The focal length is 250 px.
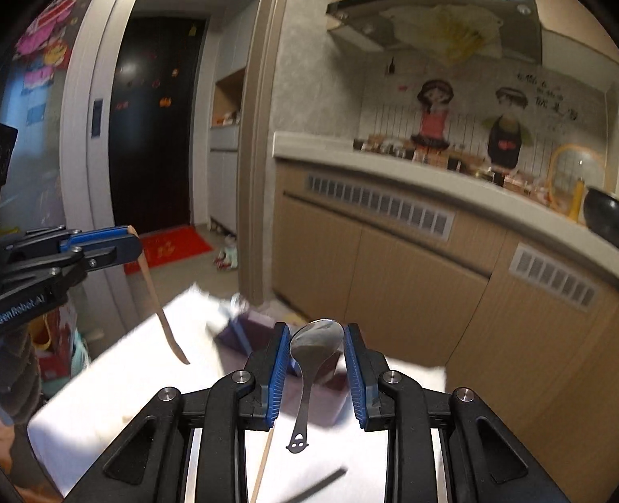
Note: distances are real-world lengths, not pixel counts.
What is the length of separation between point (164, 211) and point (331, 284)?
192.8 centimetres

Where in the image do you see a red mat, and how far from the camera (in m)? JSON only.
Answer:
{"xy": [169, 249], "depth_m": 1.840}

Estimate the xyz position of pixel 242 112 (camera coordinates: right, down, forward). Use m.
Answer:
(-0.308, -0.636, 0.978)

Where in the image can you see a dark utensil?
(310, 490)

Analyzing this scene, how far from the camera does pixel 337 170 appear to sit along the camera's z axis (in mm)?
832

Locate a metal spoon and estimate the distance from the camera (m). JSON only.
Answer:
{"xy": [310, 354], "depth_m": 0.110}

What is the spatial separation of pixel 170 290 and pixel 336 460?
144.2 centimetres

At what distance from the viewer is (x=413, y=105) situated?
1.06 m

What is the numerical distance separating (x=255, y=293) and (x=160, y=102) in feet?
6.34

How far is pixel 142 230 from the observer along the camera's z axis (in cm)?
200.0

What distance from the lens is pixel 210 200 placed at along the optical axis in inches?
86.39

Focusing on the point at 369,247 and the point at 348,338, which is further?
the point at 369,247

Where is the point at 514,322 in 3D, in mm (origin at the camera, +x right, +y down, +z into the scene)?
(549, 181, 473)

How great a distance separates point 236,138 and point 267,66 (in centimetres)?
85.2

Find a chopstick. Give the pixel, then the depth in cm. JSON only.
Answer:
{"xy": [261, 470], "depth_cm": 21.5}

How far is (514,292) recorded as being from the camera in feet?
1.54

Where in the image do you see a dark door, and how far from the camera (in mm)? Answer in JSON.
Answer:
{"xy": [153, 124], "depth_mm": 1693}

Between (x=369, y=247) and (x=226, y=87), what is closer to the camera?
(x=369, y=247)

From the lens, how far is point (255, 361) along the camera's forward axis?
0.285 ft

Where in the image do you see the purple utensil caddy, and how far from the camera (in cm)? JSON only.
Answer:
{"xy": [254, 333], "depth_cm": 35.1}

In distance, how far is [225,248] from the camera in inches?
70.22

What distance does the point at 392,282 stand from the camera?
2.512ft

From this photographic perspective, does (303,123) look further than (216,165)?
No
